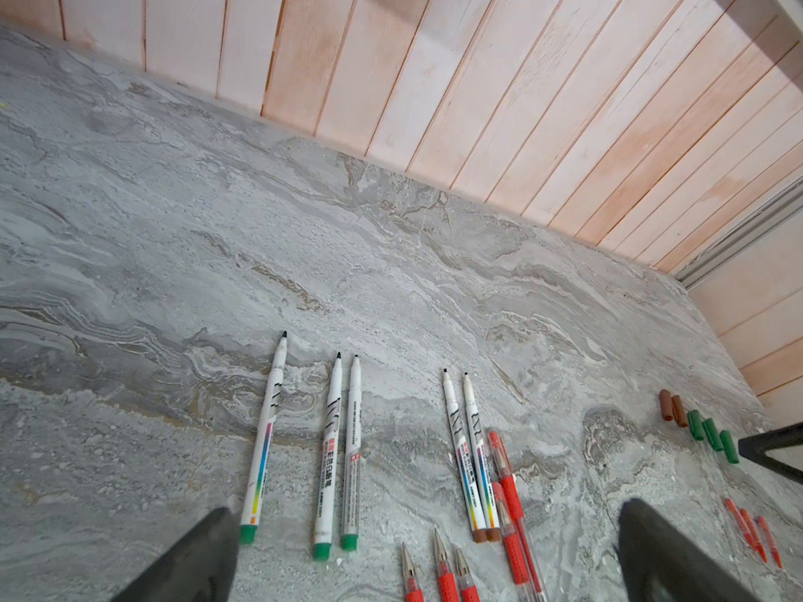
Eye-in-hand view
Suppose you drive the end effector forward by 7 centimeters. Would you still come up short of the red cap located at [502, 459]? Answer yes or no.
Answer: Yes
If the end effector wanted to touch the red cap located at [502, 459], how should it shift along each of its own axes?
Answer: Right: 6.3 centimeters; down: 17.2 centimeters; forward: 17.1 centimeters
